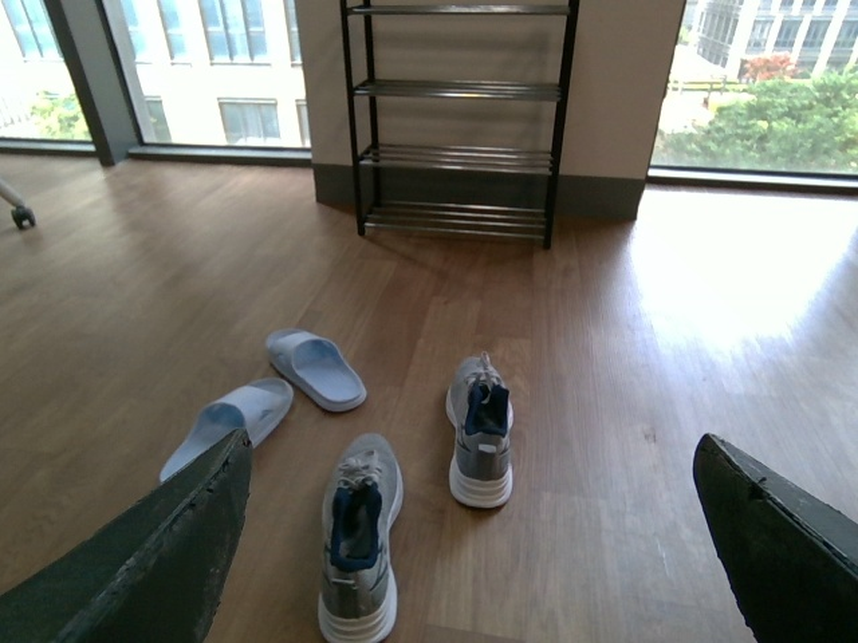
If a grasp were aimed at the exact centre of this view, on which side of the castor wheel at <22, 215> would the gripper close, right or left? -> right
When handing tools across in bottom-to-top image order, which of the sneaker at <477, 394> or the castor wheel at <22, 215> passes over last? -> the castor wheel
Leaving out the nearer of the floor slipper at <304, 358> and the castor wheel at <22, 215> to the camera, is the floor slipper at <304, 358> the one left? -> no
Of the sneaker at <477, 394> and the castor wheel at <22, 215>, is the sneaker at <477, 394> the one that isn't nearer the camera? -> no
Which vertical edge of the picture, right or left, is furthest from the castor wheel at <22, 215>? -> right
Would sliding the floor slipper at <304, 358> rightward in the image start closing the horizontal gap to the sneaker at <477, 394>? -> yes
